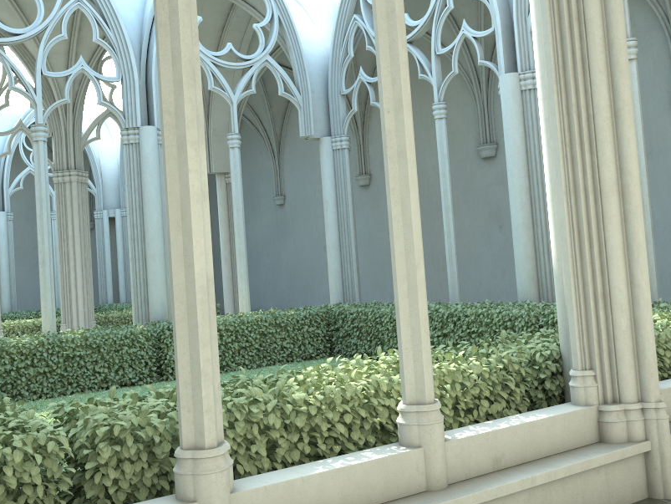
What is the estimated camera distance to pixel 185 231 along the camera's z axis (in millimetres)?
3302

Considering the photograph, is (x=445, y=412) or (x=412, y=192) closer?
(x=412, y=192)

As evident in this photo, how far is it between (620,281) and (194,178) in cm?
289

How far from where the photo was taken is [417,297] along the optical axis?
4008 mm

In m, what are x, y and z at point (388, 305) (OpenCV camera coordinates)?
(0.82, 0.84, 11.72)

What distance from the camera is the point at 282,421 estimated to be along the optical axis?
401 cm

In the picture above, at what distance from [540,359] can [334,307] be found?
799 cm

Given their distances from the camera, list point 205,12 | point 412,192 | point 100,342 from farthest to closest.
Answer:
point 205,12 > point 100,342 > point 412,192

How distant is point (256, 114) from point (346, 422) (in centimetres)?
2048

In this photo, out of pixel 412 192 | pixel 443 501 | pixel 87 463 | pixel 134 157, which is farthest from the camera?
pixel 134 157

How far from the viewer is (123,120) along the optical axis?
11790 millimetres

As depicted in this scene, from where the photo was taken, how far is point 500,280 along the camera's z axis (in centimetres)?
1652

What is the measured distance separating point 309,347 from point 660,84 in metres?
7.67

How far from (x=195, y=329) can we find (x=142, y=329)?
25.7 feet

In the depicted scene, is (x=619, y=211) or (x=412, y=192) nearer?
(x=412, y=192)

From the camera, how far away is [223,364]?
449 inches

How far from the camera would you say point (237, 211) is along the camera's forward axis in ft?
42.4

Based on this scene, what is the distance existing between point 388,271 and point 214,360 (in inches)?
650

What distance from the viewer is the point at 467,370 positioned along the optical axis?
479 centimetres

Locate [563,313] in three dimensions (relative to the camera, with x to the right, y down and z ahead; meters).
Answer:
(1.55, 0.41, 5.13)

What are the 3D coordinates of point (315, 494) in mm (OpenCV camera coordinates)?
(-97, 1155, 3566)

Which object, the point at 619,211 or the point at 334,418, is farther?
the point at 619,211

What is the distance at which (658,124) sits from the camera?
13283 mm
